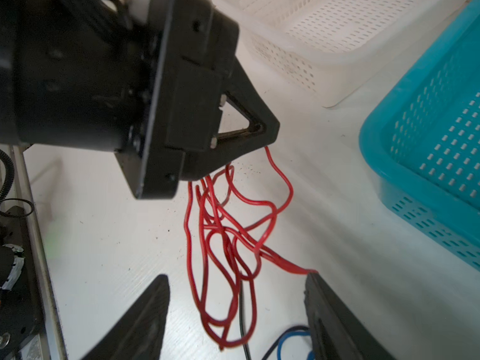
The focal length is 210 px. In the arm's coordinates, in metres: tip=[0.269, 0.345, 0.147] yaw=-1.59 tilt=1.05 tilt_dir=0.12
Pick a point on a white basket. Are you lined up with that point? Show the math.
White basket: pixel (327, 31)
Going straight down, the gripper lands at: (267, 301)
Offset right in the picture ≈ 0.135 m
Offset up in the picture ≈ 0.379 m
Picture right, in the arm's axes = (cos(yaw), sin(yaw)) = (cos(-1.59), sin(-1.59)) = (-0.019, -1.000)
Picture up, in the arm's axes = (-sin(yaw), cos(yaw)) = (1.000, -0.019)
Move = offset right × picture right + offset up × picture up = 0.135 × (-0.019, -1.000) + 0.379 × (1.000, -0.019) = (0.376, -0.142) m
New position = tip + move = (0.269, 0.345) + (0.376, -0.142) = (0.645, 0.203) m
Length of the move = √(0.376² + (-0.142)²) = 0.402 m
Lined up (within 0.02 m)? 0.402 ≥ 0.02, so no
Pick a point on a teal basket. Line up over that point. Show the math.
Teal basket: pixel (447, 129)
Going straight down, the gripper lands at: (267, 301)
Offset right in the picture ≈ 0.215 m
Offset up in the picture ≈ 0.155 m
Picture right, in the arm's axes = (cos(yaw), sin(yaw)) = (cos(-1.59), sin(-1.59)) = (-0.019, -1.000)
Picture up, in the arm's axes = (-sin(yaw), cos(yaw)) = (1.000, -0.019)
Move = offset right × picture right + offset up × picture up = 0.215 × (-0.019, -1.000) + 0.155 × (1.000, -0.019) = (0.151, -0.218) m
New position = tip + move = (0.269, 0.345) + (0.151, -0.218) = (0.420, 0.127) m
Length of the move = √(0.151² + (-0.218)²) = 0.265 m
Lined up already (within 0.02 m)? 0.265 ≥ 0.02, so no
